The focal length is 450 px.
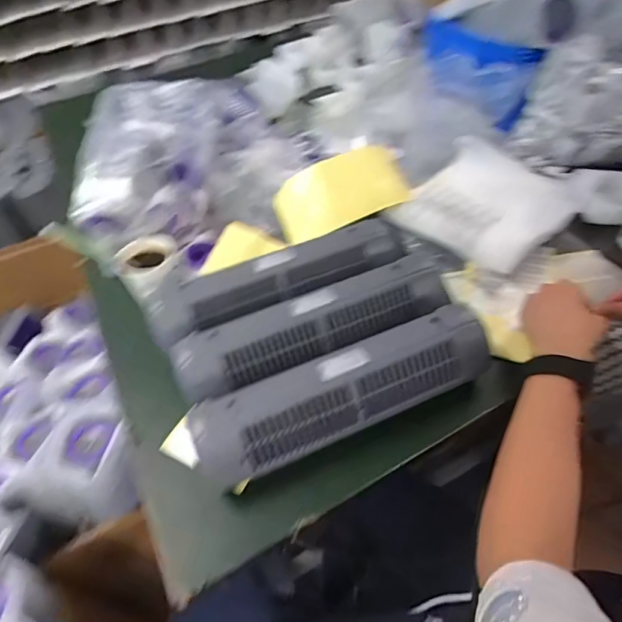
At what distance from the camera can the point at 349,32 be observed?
1134 mm

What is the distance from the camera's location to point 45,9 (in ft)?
5.13

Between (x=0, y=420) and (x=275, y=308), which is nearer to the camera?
(x=275, y=308)

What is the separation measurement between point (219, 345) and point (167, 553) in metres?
0.19

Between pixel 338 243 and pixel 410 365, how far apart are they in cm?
19.4

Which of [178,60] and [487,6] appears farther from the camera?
[178,60]

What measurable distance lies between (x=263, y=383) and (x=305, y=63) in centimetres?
104.7

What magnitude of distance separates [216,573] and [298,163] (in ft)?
2.24

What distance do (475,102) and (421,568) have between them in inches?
29.65

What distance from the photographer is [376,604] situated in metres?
0.51

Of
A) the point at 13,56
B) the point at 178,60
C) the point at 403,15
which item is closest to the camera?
the point at 403,15

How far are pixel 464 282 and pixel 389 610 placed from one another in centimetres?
40.7

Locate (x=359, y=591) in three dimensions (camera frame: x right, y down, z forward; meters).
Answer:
(0.056, 0.323, 0.518)

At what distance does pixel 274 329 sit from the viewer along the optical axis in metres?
0.48

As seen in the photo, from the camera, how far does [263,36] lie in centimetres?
195.4

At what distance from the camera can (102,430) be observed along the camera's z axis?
0.60 m

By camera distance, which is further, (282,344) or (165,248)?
(165,248)

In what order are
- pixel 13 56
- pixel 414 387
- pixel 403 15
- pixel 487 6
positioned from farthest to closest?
1. pixel 13 56
2. pixel 403 15
3. pixel 487 6
4. pixel 414 387

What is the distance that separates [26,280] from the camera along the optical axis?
1162 mm

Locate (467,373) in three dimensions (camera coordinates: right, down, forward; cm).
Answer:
(16.4, 6.6, 47.3)

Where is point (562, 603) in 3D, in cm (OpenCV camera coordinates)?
(13.9, 16.2, 25.0)

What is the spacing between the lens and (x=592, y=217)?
662mm

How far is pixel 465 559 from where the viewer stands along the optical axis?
53.1 centimetres
